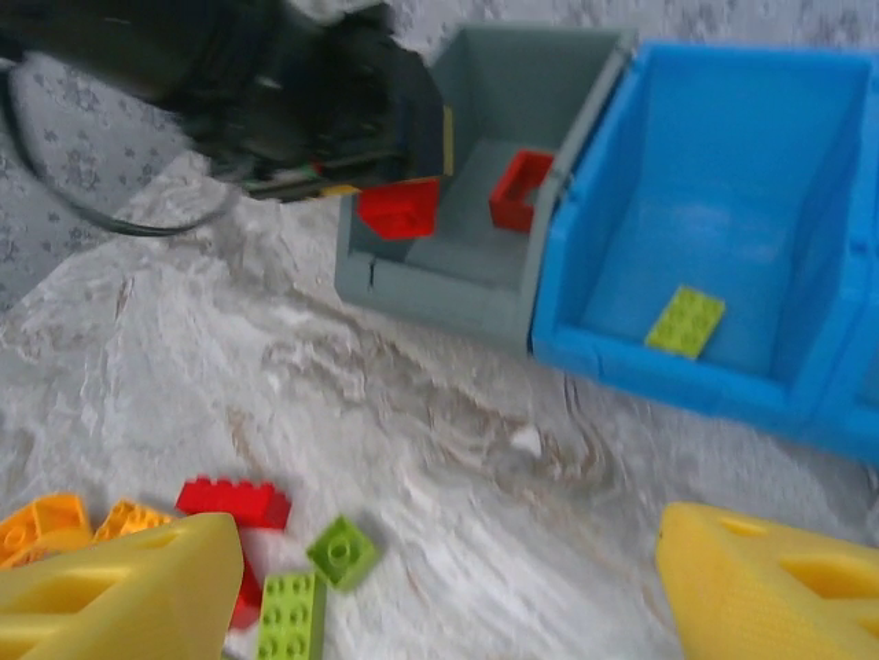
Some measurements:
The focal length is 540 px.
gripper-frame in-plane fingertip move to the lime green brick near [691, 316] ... right 165 millimetres / down 71 millimetres
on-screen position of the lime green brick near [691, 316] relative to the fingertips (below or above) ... above
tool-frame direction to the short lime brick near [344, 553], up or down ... down
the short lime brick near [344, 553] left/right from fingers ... left 58 millimetres
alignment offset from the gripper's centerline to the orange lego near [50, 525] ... left 252 millimetres / down 187 millimetres
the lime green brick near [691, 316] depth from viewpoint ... 353 millimetres
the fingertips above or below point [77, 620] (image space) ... above
